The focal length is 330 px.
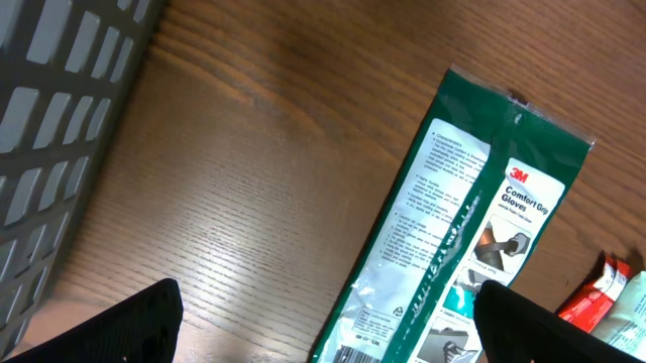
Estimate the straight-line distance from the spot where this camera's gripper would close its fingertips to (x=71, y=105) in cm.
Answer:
14.9

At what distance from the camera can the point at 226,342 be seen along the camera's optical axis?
0.263 m

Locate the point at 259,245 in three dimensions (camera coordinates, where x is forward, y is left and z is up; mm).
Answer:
(255, 51, -49)

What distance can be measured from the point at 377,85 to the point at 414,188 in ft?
0.274

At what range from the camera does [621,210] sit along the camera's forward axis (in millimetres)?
289

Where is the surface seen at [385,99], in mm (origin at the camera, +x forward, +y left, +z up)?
(251, -46, 64)

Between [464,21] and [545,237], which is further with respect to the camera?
[545,237]

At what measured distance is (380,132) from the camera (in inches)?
9.99

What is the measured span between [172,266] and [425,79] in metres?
0.243

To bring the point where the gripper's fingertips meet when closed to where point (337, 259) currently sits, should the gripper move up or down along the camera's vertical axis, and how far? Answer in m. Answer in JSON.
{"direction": "down", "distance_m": 0.028}

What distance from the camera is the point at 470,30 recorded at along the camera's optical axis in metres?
0.252

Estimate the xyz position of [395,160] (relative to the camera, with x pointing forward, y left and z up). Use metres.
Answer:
(0.258, -0.055, 0.017)

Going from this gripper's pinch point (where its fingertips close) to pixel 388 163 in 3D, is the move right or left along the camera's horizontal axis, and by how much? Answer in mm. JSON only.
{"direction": "right", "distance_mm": 50}

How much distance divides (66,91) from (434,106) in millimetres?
228

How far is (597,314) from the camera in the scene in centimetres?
28.5

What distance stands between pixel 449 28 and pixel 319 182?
15.4 cm

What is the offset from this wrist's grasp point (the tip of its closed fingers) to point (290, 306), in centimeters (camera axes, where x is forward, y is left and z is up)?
(16.9, 2.7, -6.6)

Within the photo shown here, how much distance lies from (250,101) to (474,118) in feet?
0.562

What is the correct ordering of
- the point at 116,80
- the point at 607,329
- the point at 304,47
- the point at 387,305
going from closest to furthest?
the point at 116,80
the point at 304,47
the point at 387,305
the point at 607,329

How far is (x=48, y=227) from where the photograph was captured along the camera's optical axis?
0.177 meters

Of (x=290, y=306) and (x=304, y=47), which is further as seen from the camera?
(x=290, y=306)

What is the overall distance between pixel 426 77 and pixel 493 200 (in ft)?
0.357

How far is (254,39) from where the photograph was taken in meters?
0.235

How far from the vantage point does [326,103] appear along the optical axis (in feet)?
0.808

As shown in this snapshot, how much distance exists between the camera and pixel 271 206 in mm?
252

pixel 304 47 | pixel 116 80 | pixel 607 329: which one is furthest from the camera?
pixel 607 329

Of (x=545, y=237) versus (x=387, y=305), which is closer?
(x=387, y=305)
